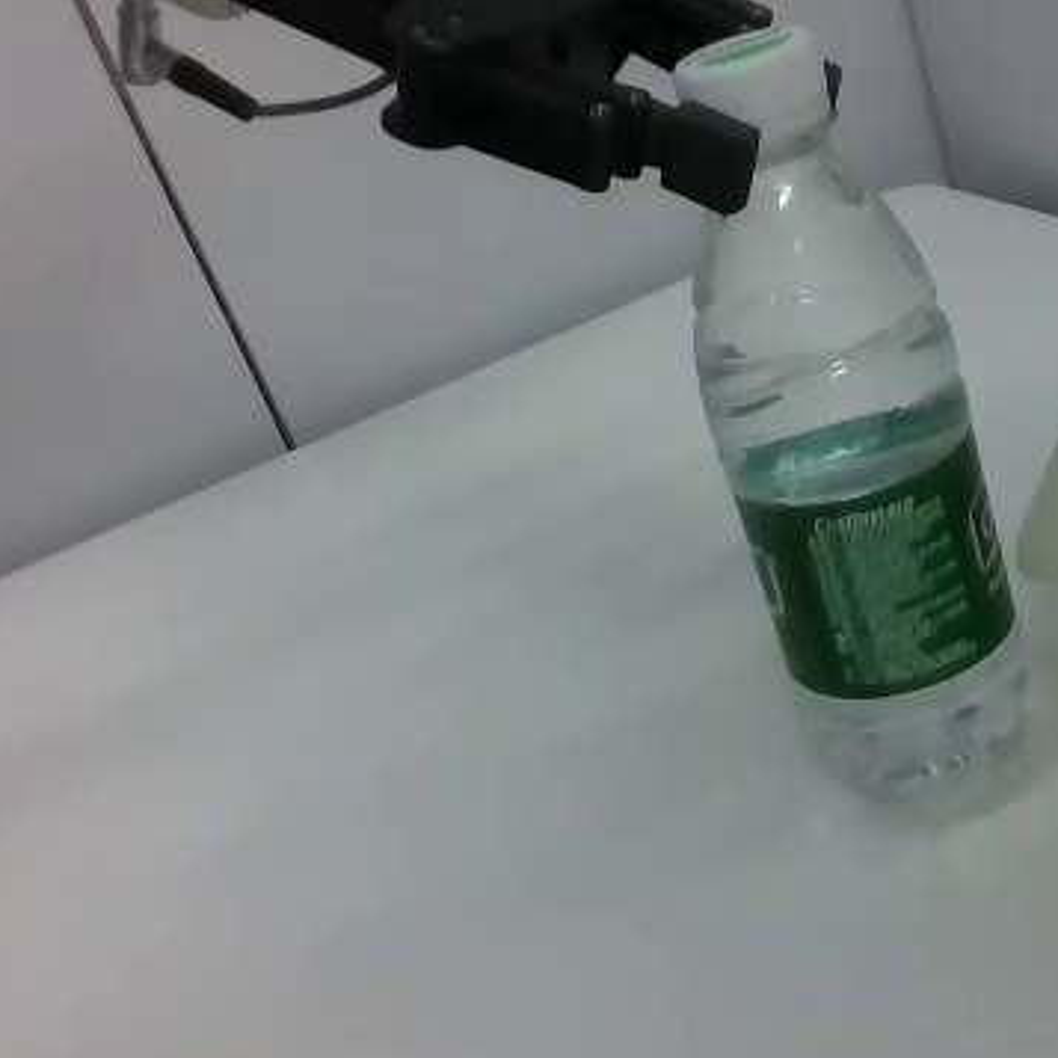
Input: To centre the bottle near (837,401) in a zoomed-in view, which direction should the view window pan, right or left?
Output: right
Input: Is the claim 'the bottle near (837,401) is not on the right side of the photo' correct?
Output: no
